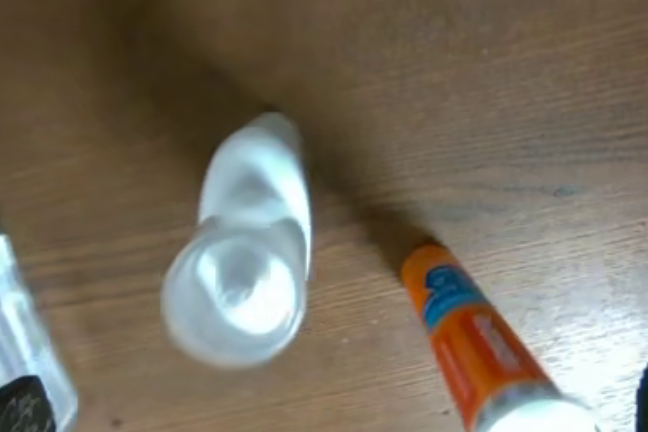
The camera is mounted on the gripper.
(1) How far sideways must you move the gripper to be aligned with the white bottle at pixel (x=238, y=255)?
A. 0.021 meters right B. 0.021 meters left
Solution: B. 0.021 meters left
